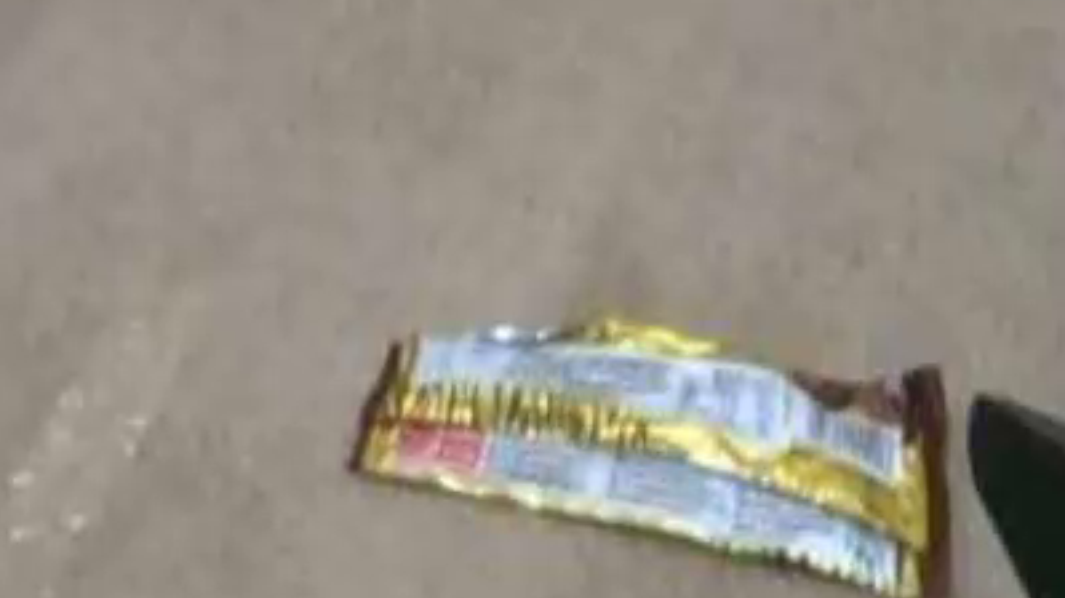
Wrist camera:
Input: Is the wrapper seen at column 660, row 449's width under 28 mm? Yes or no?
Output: no
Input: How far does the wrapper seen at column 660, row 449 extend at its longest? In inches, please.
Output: Estimated 7.9 in.
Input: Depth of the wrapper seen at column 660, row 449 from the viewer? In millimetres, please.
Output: 463 mm, roughly.
